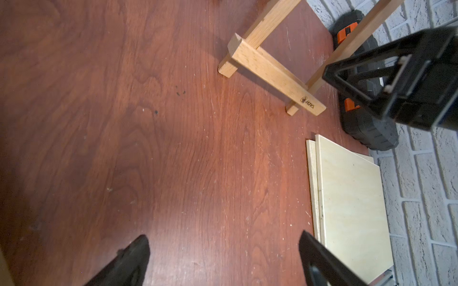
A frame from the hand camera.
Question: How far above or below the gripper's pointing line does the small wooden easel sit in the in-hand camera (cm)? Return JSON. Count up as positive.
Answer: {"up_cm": 9.6}

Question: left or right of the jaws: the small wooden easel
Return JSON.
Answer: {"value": "right"}

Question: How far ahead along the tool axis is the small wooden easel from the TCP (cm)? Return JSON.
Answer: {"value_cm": 16.5}

